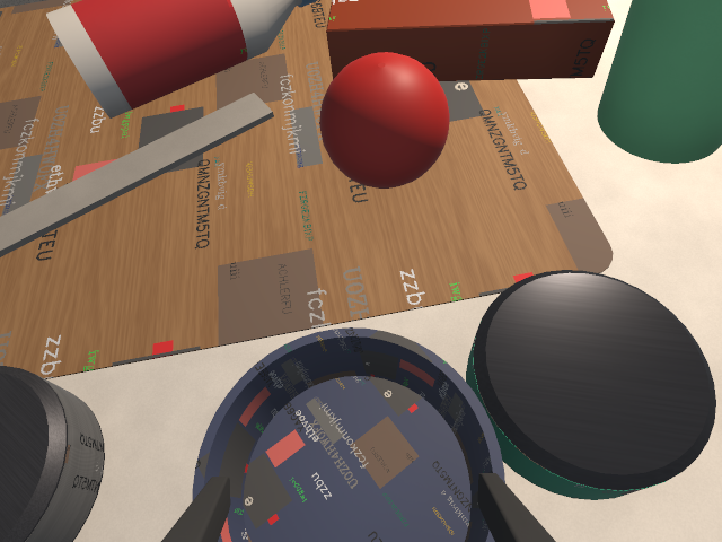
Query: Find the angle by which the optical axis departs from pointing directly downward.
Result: 32 deg
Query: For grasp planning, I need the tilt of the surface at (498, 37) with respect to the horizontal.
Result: 90 deg
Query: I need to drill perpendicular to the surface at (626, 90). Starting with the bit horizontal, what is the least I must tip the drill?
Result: 5 deg
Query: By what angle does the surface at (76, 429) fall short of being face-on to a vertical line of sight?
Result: 90 deg
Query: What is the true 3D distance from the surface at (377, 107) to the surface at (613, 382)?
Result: 15 centimeters
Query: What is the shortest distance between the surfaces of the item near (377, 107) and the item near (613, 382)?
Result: 8 centimeters
